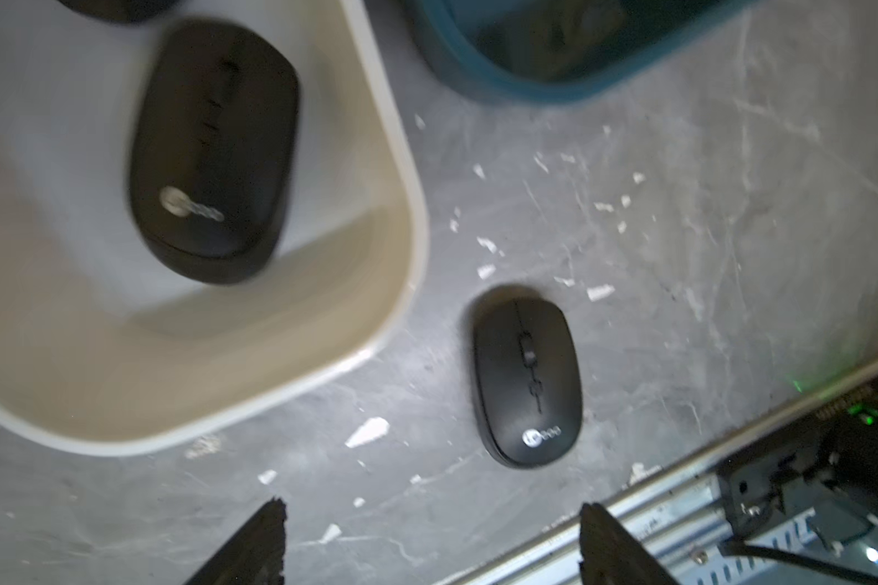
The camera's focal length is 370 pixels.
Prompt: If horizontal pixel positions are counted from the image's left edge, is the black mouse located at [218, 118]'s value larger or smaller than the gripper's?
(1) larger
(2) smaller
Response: (2)

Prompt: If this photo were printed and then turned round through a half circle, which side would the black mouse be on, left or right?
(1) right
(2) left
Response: (1)

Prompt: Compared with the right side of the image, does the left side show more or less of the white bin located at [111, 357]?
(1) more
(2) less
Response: (1)

